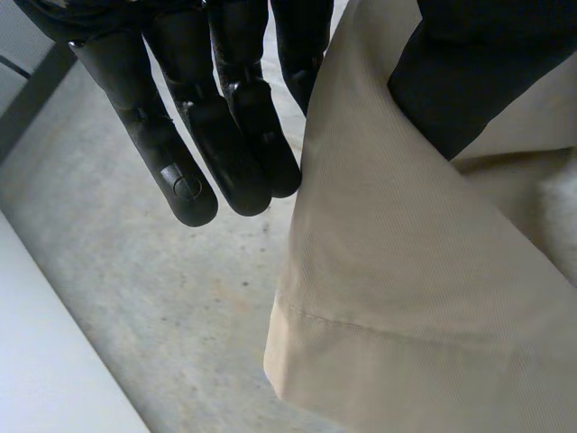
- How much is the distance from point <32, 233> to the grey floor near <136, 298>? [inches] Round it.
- 17 inches
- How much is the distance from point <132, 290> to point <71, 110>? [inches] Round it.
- 26 inches
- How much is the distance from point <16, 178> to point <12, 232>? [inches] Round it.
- 9 inches
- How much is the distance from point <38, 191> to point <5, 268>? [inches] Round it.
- 11 inches
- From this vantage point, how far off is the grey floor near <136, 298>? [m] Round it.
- 0.71 metres
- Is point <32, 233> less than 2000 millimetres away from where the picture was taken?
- yes
